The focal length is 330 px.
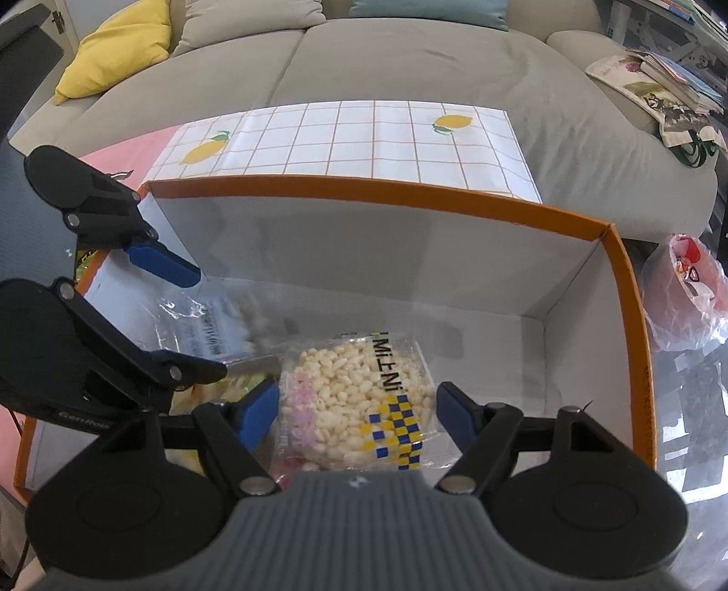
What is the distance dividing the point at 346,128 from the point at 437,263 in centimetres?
28.0

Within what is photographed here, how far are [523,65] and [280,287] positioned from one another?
0.63 meters

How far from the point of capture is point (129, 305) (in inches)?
7.63

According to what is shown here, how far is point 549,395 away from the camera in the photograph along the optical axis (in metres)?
0.20

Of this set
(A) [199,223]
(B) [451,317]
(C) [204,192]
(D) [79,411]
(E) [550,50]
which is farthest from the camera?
(E) [550,50]

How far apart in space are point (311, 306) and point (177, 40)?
1.14 meters

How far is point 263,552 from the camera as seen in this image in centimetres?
3.9

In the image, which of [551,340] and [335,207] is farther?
[551,340]

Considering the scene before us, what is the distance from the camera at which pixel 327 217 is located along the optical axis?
19.5 cm

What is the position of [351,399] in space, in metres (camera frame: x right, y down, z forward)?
(-0.003, 0.037, 0.135)

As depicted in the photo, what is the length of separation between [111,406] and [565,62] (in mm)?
1007

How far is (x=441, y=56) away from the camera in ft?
1.65

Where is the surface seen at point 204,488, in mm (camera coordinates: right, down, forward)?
(-29, 34, 52)

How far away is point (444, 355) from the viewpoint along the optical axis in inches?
9.33

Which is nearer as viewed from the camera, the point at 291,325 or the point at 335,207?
the point at 335,207

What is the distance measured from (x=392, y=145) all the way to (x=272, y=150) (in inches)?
5.78

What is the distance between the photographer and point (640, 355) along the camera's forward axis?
11.6 centimetres

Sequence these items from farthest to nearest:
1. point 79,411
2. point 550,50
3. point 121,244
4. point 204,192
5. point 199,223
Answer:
point 550,50, point 199,223, point 204,192, point 121,244, point 79,411

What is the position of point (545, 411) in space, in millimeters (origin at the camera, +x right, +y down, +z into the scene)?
(131, 73, 206)

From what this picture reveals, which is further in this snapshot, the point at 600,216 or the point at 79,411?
the point at 600,216

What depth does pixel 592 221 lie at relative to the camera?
0.15 m

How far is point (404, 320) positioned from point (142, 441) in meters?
0.20

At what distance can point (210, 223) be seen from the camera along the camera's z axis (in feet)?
0.71
